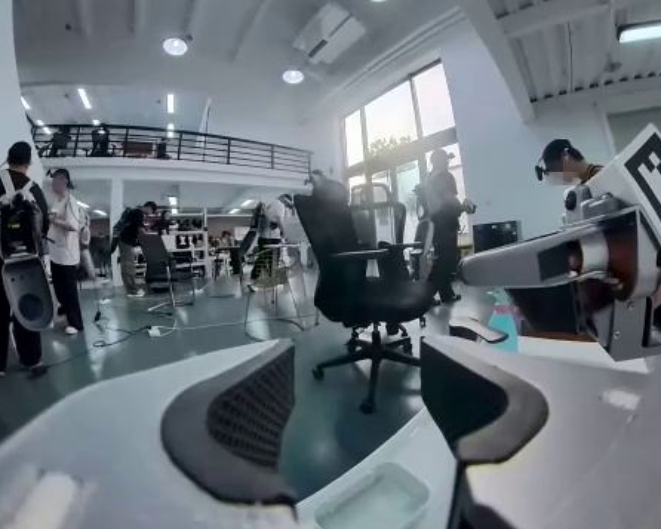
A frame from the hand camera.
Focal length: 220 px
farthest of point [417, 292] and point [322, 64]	point [322, 64]
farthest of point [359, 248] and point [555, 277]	point [359, 248]
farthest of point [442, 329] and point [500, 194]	point [500, 194]
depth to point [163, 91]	4.05m
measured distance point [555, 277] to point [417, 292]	1.04m
